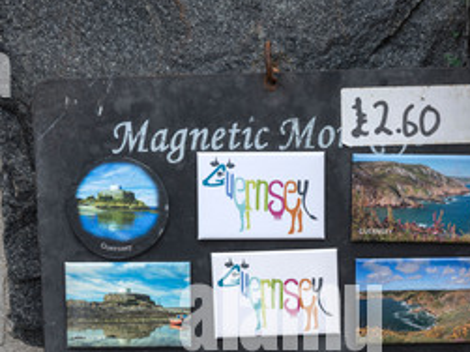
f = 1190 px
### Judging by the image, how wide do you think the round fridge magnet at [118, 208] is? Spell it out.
six centimetres

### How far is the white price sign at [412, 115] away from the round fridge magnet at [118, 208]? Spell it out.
nineteen centimetres

